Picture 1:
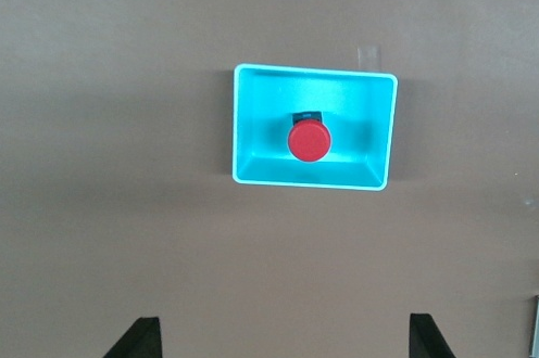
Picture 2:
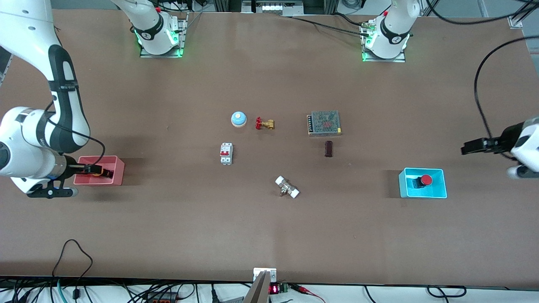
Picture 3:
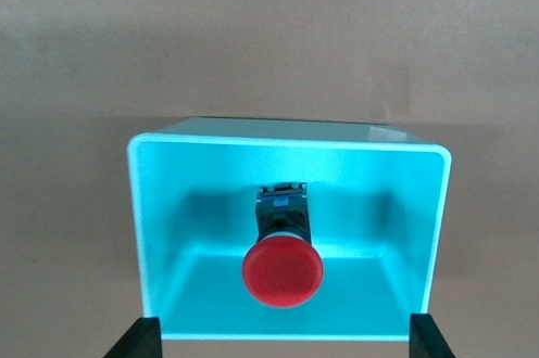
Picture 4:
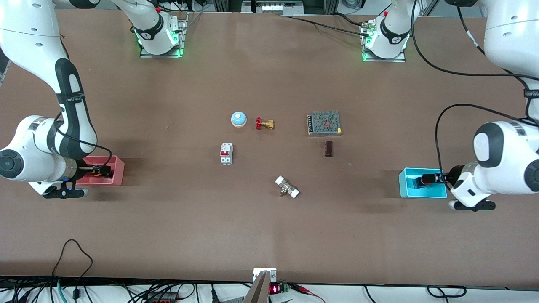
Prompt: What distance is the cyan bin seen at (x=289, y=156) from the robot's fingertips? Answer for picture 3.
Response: 4.6 in

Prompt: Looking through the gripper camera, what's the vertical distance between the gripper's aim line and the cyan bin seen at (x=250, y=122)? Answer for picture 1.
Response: 3.3 in up

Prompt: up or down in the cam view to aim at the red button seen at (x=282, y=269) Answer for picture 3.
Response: up

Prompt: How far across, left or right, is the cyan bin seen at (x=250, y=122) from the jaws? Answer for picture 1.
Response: 2.2 in to the left

